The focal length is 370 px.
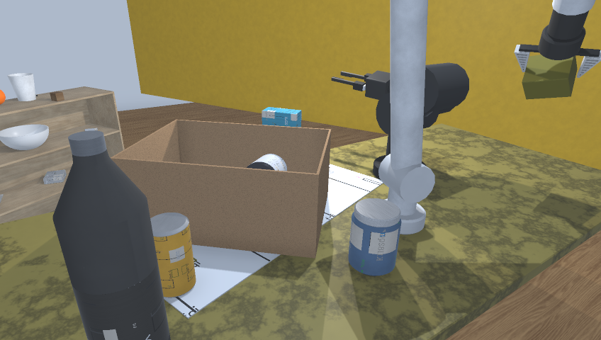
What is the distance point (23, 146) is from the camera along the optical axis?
142.9 cm

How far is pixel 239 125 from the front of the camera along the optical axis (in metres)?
0.882

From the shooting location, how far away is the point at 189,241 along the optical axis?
0.576 metres

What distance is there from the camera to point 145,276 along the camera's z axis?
0.402 m

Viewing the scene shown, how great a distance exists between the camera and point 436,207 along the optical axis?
87.5cm

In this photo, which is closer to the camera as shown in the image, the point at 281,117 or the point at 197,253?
the point at 197,253

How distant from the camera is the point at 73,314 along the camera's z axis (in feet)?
1.820

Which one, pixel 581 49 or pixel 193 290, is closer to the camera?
pixel 193 290

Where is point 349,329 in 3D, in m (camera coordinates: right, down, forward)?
(0.070, 0.232, 0.538)

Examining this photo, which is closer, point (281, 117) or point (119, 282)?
point (119, 282)

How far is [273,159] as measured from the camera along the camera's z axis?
31.34 inches

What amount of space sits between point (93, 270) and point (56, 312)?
278mm

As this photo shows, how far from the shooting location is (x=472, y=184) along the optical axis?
3.271 ft

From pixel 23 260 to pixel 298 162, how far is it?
574 mm

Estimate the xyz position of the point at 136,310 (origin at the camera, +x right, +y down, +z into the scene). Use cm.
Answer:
(-17.8, 15.3, 40.3)

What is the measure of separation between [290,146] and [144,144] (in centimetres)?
32.1

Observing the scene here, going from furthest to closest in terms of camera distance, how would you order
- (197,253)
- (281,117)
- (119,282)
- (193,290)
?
1. (281,117)
2. (197,253)
3. (193,290)
4. (119,282)

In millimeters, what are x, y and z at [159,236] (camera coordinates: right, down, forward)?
(-204, 96, 537)

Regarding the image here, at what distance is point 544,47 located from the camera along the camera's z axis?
71.1 centimetres

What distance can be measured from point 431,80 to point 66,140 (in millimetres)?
1493

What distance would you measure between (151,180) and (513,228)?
748 millimetres

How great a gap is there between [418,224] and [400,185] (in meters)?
0.105

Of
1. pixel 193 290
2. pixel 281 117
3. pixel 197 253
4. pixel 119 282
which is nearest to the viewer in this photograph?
pixel 119 282
